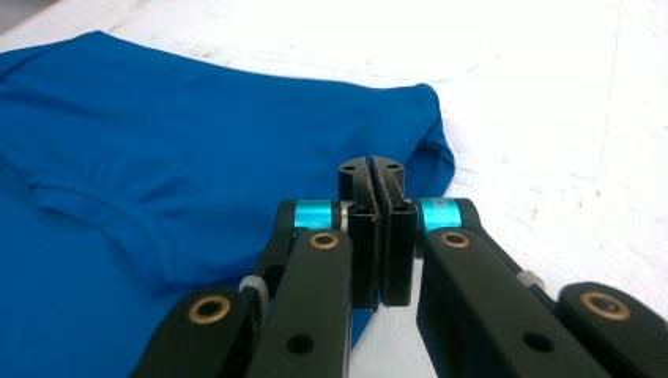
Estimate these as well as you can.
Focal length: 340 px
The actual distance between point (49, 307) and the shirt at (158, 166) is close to 0.092 m.
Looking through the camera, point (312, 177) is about 0.185 m away.
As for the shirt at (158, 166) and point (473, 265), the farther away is the shirt at (158, 166).
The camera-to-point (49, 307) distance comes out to 0.174 m.
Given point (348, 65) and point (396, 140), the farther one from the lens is point (348, 65).
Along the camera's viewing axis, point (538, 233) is 0.148 m out.
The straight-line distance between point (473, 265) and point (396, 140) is 0.121 m.
